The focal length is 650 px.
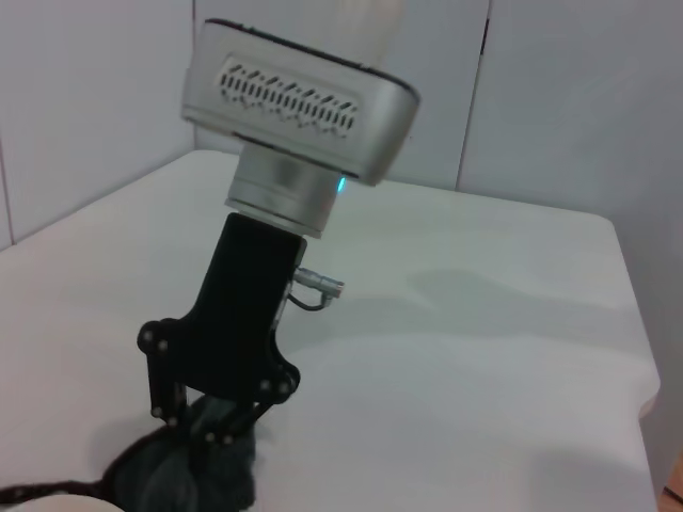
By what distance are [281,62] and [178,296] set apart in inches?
13.29

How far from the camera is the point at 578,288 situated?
665mm

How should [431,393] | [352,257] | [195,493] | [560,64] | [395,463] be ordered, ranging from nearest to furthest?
1. [195,493]
2. [395,463]
3. [431,393]
4. [352,257]
5. [560,64]

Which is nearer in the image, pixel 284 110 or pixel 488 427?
pixel 284 110

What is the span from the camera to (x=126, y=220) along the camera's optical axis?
0.713 metres

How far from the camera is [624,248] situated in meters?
0.868

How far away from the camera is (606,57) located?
2.561 ft

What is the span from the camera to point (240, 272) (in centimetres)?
32.3

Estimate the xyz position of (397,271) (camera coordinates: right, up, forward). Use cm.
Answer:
(6.4, -1.3, 66.1)

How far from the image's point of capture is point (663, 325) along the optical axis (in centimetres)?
89.5

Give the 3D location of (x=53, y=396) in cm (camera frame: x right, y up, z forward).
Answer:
(-18.9, -9.3, 44.3)

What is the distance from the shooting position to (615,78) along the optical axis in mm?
787

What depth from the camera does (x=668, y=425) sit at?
95.2 cm

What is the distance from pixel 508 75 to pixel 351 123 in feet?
1.980

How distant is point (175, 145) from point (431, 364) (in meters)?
0.552

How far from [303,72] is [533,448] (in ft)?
0.981

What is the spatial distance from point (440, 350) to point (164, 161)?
521mm

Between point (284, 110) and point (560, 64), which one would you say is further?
point (560, 64)

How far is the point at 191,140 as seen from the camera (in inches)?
37.65

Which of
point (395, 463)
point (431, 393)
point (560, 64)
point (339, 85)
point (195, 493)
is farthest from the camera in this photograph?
point (560, 64)

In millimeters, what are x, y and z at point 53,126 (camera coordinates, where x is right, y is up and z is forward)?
(-283, 134, 663)

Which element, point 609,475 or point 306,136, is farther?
point 609,475

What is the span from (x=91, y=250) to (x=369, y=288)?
0.276 metres
